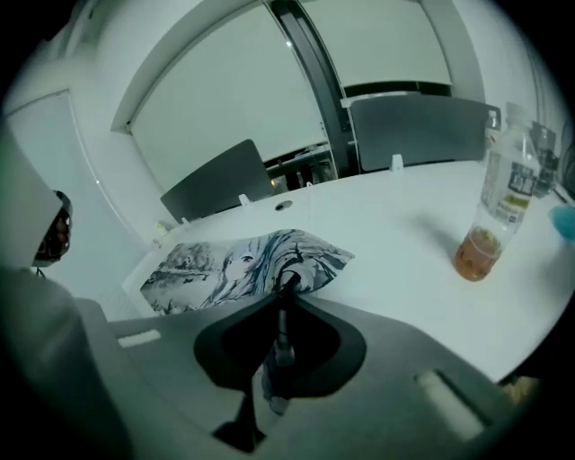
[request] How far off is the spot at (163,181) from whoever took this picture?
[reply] It's about 82.0 cm away.
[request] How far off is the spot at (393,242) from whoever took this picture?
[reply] It's about 20.0 cm away.
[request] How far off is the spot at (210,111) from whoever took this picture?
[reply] It's about 51.2 cm away.
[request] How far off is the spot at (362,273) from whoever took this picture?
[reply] It's about 18.4 cm away.
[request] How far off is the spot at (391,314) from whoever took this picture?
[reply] It's about 12.5 cm away.
